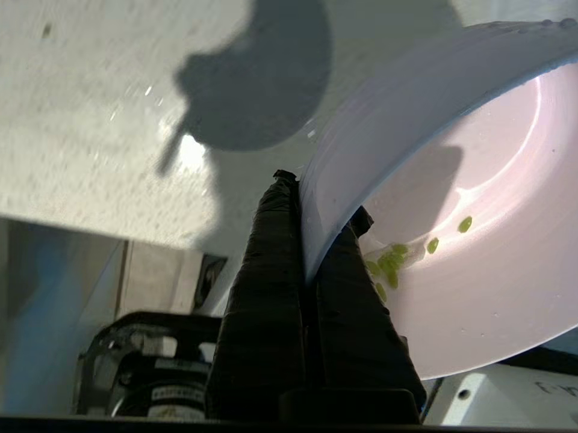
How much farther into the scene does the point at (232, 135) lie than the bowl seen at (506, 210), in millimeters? 113mm
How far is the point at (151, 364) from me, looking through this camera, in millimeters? 278mm
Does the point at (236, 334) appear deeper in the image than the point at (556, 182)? no
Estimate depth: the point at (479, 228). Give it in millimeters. 174mm
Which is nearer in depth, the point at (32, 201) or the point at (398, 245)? the point at (398, 245)
